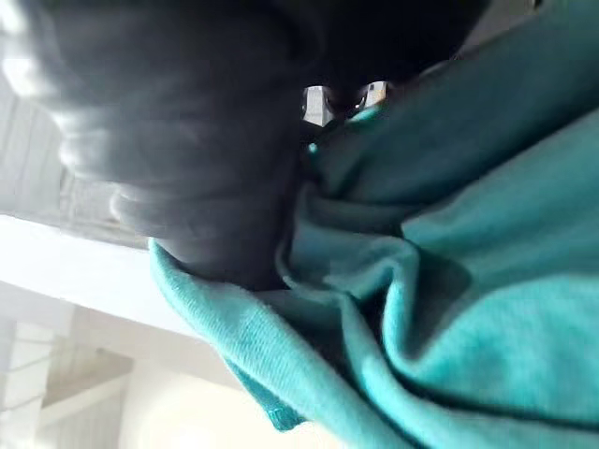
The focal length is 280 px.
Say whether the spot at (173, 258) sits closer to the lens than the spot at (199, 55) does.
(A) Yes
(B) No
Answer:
(B)
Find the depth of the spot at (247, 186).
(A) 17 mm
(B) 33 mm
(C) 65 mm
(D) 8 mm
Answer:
(C)
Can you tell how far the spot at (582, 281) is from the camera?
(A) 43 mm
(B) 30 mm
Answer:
(A)
